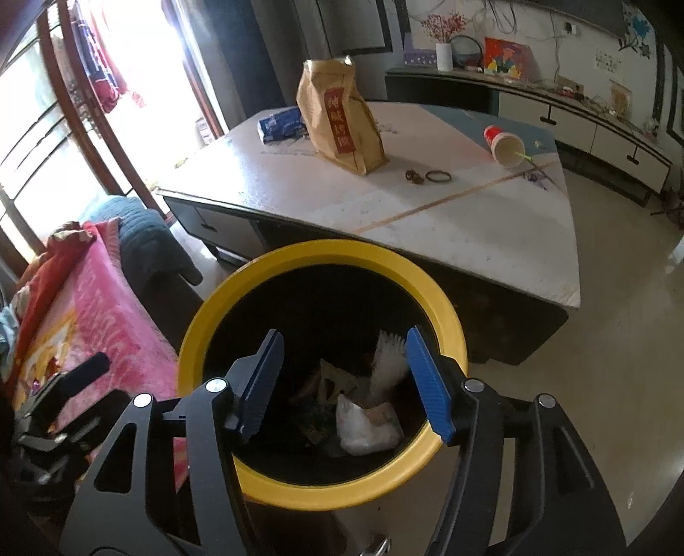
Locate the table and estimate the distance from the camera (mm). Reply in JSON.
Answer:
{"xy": [470, 214], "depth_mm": 394}

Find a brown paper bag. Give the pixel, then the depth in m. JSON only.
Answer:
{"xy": [342, 118], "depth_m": 0.430}

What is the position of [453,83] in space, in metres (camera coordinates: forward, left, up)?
(1.114, -0.630, 1.071)

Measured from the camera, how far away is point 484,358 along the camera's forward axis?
19.54 inches

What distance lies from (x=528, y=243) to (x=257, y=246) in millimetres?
640

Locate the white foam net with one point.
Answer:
(387,355)

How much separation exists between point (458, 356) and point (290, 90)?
2096 millimetres

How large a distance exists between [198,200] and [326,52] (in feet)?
5.219

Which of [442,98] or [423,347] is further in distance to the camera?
[442,98]

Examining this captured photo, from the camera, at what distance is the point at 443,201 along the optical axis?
1.394 feet

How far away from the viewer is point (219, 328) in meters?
0.262

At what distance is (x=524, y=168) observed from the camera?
450mm

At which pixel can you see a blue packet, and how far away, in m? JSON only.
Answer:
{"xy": [280, 124], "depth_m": 0.751}

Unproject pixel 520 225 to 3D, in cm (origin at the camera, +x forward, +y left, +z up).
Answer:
(35.9, -29.3, 7.7)

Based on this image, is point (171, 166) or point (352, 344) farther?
point (171, 166)

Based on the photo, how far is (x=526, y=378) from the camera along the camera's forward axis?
1.559 feet

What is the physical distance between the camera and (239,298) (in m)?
0.282

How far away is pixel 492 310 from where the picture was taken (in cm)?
35.8

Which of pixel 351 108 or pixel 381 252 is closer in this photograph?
pixel 381 252

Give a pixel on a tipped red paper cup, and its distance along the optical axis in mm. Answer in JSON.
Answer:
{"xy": [505, 146], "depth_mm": 430}

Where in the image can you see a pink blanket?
(86, 317)

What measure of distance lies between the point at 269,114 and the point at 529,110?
4.527ft

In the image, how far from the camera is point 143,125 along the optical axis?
1554 millimetres
